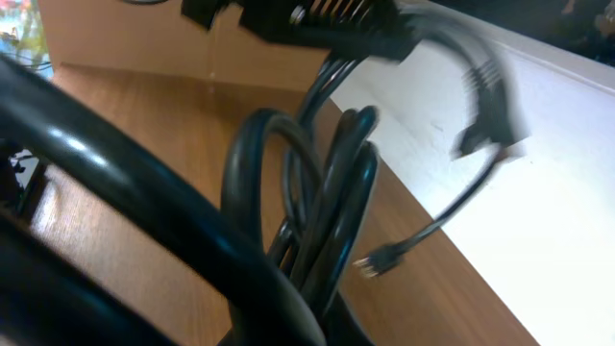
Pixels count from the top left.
**How far apart are the spot at [46, 239] and the spot at [371, 249] in real space, point to point (inches)? Round it. Tell me briefly.**
That's roughly 20 inches.

**How far apart are the spot at [484, 266] and the spot at [554, 157] in real space, point to point (inches)? Round it. Tell me briefly.**
That's roughly 9 inches.

**How far apart are the spot at [514, 312] and the spot at [149, 55] in real space, point to point (inches)? Round it. Tell me briefly.**
That's roughly 41 inches.

**Estimate how far from the lens the spot at [149, 55] is. I need it in inches. Round it. Tell me briefly.**
35 inches, roughly.

**what is distance of the spot at [371, 249] to the camera
I need it in inches. Round it. Tell me briefly.**
Approximately 23 inches.

